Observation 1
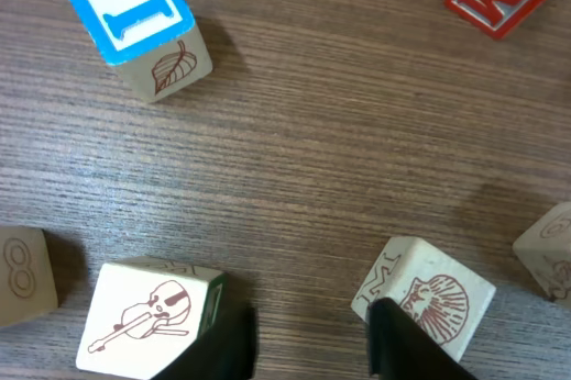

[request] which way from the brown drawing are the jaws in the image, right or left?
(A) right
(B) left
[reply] (B)
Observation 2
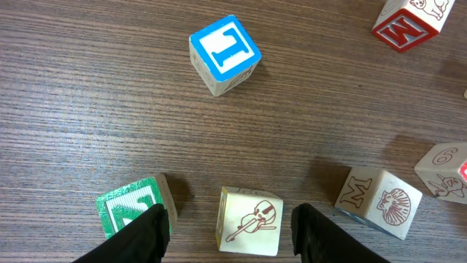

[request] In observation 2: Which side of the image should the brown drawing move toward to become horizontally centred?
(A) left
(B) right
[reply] (A)
